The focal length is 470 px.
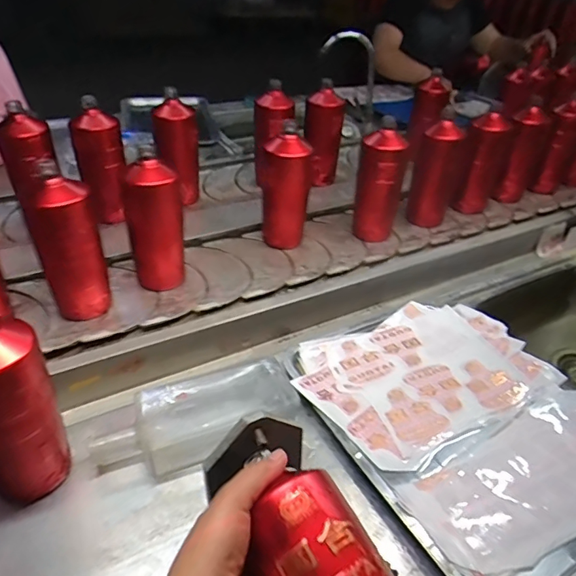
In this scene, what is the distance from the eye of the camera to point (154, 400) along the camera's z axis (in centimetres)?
52.9

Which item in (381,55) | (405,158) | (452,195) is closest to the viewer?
(405,158)

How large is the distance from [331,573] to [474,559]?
21.7cm

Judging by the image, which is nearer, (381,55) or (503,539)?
(503,539)

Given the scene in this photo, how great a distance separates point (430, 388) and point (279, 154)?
0.43 m

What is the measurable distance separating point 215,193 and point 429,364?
2.015 ft

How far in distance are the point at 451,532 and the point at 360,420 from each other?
15.4 cm

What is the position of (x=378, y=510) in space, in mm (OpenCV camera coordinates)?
(93, 229, 482)

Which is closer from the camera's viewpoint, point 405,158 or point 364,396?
point 364,396

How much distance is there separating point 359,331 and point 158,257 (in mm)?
327

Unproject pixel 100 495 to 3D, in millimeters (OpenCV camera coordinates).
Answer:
(-194, 215, 485)

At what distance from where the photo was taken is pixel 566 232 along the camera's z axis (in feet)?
3.53

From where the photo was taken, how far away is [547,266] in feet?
3.06

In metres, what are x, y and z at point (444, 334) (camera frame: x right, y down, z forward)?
(0.237, 0.071, 0.710)

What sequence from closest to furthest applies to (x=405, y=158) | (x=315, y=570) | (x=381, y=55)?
(x=315, y=570)
(x=405, y=158)
(x=381, y=55)

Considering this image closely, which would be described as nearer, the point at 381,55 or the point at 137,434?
the point at 137,434

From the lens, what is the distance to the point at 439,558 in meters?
0.43

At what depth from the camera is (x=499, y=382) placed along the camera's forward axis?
64.0 cm

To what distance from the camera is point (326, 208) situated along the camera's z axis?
3.369 feet

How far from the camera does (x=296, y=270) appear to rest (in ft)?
2.61

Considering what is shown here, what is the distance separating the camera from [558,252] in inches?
41.82

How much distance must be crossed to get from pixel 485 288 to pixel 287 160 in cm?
41.5

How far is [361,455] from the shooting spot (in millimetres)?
512
